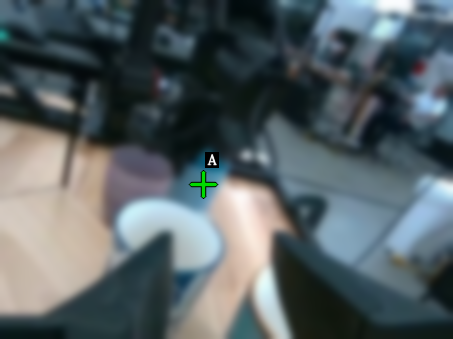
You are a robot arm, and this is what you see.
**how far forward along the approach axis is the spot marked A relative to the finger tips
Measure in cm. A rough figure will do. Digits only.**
37

